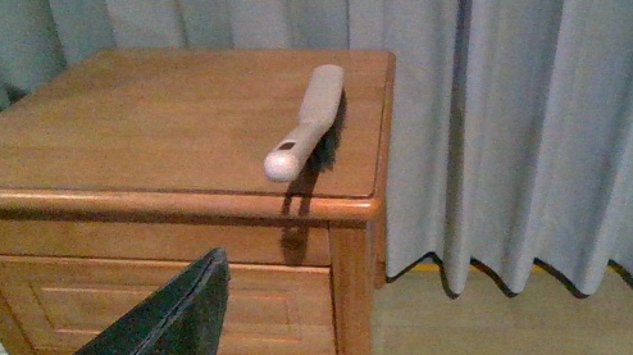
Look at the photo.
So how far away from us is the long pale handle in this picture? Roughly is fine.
It's about 370 mm away.

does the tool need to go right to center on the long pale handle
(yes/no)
no

